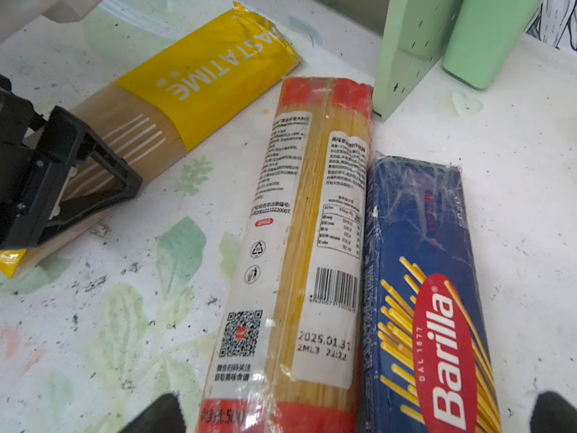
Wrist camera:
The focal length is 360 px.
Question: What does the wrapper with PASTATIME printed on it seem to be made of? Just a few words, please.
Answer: Thin plastic film

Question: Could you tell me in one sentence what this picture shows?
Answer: Three packages of pasta lie on a white surface with faded leaf patterns, with a black gripper reaching over one of them and green objects near the top edge.

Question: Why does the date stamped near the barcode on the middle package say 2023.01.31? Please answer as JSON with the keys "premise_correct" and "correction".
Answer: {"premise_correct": false, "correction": "The stamped date reads 2025.01.31, not 2023.01.31."}

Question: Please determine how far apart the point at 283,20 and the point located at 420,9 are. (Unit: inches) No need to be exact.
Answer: 7 inches

